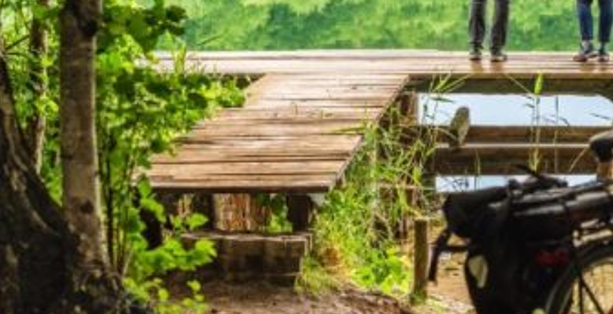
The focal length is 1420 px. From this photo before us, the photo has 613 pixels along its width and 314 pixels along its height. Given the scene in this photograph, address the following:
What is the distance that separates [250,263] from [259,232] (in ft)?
0.90

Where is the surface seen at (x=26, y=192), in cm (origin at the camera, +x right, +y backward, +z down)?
(-72, -370, 9)

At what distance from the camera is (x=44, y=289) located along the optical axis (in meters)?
3.72

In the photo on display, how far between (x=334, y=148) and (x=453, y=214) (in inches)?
193

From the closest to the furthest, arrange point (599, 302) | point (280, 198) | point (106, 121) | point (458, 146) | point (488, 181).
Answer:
point (599, 302), point (106, 121), point (280, 198), point (458, 146), point (488, 181)

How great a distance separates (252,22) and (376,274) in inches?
694

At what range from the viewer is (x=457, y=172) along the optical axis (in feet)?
43.8

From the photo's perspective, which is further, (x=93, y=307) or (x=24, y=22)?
(x=24, y=22)

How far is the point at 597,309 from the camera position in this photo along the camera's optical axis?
3.64 metres

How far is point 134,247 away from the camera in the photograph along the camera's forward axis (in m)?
4.43

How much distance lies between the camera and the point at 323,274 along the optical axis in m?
7.24

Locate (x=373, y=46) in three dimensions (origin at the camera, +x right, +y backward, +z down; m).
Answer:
(1.08, -23.01, -1.79)

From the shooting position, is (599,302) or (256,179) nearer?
(599,302)

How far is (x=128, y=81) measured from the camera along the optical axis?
4.20m

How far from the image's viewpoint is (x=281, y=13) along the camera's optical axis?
87.7 feet

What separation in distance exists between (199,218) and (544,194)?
56.9 inches

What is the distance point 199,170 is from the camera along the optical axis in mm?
7680

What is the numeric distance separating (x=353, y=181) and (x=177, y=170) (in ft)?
5.55

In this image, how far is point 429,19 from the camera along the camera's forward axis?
2592cm

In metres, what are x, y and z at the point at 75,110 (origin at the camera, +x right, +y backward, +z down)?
(-0.62, -3.84, -0.13)

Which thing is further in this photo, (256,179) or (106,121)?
(256,179)

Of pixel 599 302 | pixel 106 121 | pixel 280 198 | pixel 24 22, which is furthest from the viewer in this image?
pixel 280 198

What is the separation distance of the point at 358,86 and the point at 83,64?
7525 millimetres
